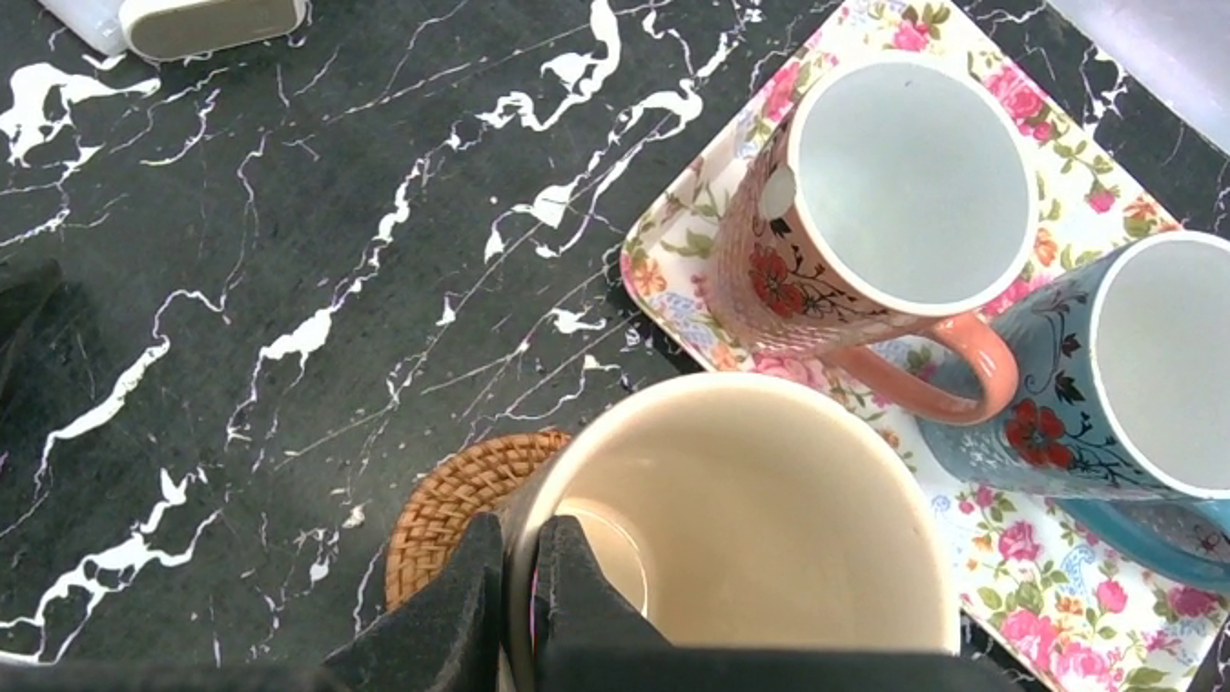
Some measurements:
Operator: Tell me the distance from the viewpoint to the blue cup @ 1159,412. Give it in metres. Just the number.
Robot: 0.275
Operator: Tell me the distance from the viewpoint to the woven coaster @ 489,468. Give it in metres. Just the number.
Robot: 0.290
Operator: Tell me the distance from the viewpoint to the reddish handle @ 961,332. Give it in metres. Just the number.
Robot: 0.247
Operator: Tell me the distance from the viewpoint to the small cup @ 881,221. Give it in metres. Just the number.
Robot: 0.272
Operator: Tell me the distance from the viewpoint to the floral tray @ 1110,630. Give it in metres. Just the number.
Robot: 0.336
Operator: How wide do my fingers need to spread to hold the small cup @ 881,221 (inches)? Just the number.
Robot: 3.3
